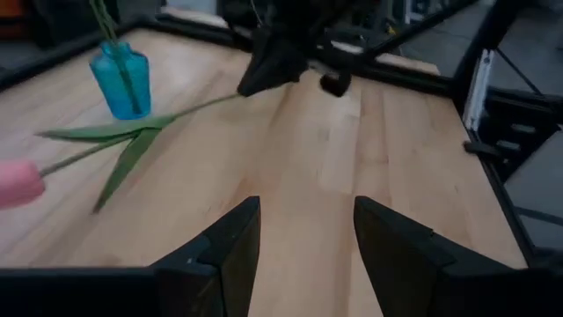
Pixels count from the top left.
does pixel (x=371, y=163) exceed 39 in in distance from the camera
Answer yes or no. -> no
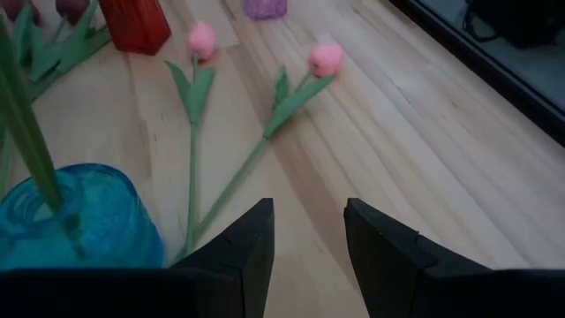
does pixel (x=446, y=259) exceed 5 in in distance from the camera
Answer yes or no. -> no
